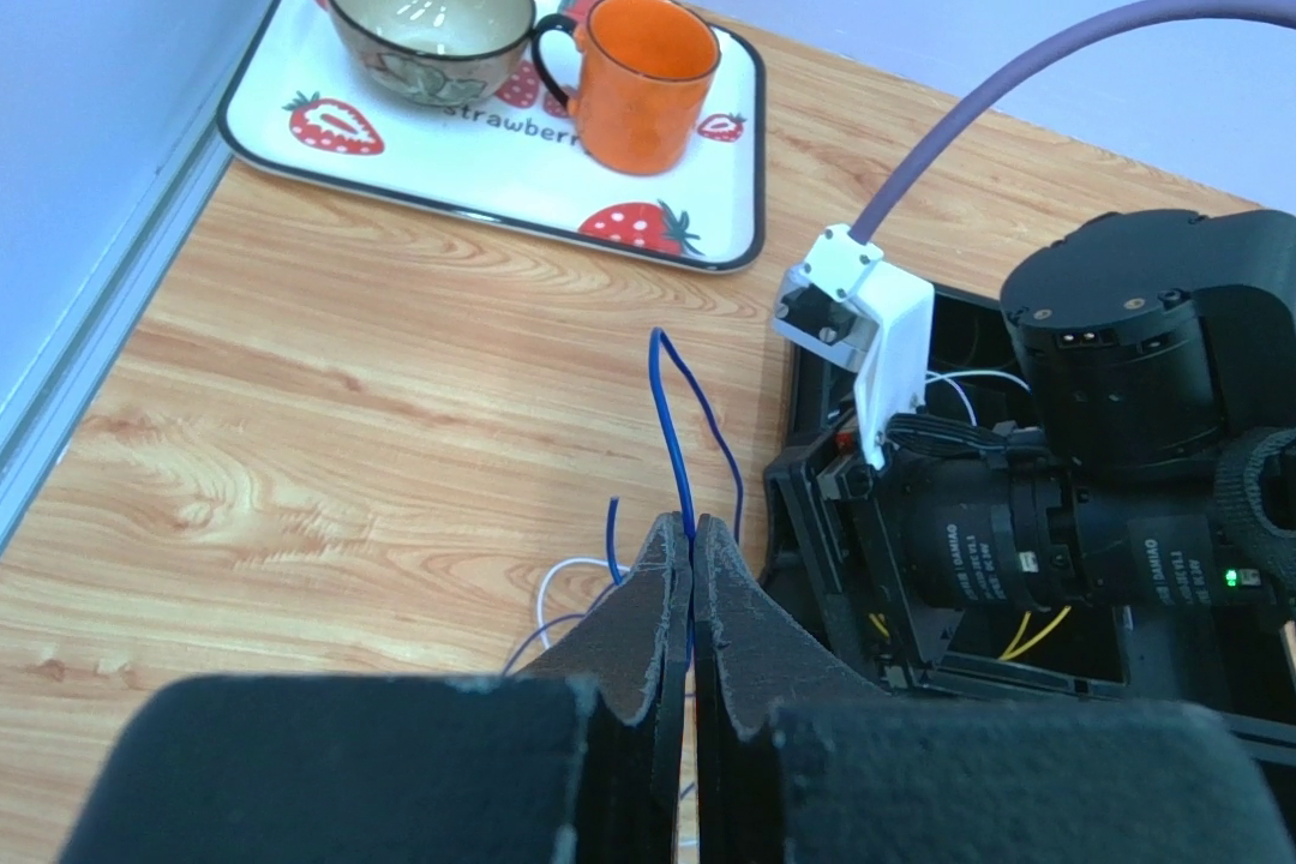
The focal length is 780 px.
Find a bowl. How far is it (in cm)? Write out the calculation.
Pixel: (438, 61)
Edge pixels: (352, 54), (523, 54)
Apparent size = 523 - 352 = 171 px
Real size ~ 10.4 cm
Depth = focal length * real size / apparent size = 780 * 10.4 / 171 = 47.4 cm
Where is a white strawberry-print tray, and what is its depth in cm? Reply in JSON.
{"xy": [486, 163], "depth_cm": 52.7}
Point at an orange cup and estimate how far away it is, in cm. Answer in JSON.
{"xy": [646, 43], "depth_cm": 52.6}
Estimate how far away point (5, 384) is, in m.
0.38
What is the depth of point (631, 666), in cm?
7.8
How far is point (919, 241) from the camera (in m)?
0.62
